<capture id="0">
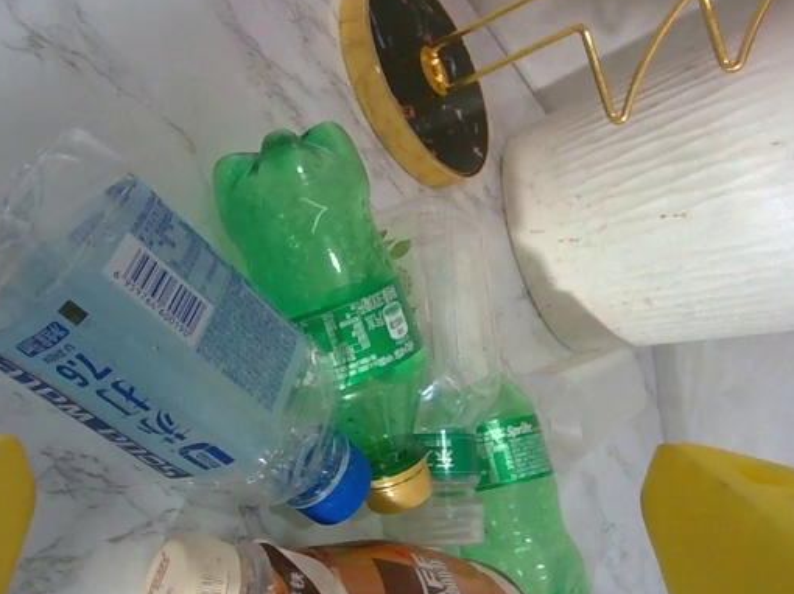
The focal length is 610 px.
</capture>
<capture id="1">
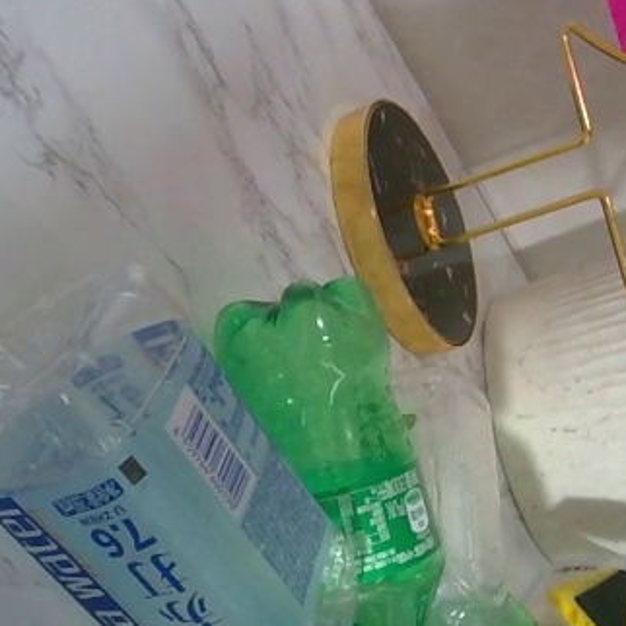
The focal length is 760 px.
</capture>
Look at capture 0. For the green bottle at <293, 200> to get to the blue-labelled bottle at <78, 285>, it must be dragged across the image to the left.
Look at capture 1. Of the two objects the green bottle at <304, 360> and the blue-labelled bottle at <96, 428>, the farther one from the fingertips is the green bottle.
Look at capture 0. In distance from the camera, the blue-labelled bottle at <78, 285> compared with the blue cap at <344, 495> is closer.
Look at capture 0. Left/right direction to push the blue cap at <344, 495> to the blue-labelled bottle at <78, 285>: left.
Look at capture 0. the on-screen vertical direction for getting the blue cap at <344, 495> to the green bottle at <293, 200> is up
